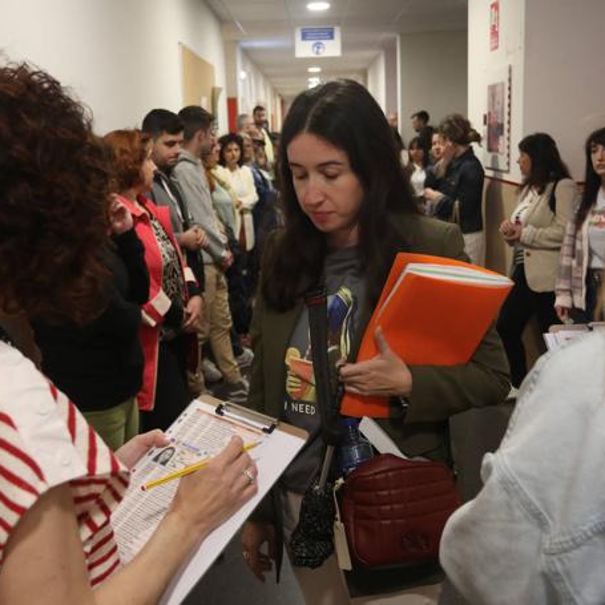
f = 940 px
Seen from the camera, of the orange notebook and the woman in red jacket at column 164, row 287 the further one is the woman in red jacket.
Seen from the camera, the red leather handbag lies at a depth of 1.4m.
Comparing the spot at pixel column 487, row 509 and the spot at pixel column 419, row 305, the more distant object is the spot at pixel column 419, row 305.
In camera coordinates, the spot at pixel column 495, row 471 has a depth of 1.0m.
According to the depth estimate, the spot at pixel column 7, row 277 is 1.1m from the camera.
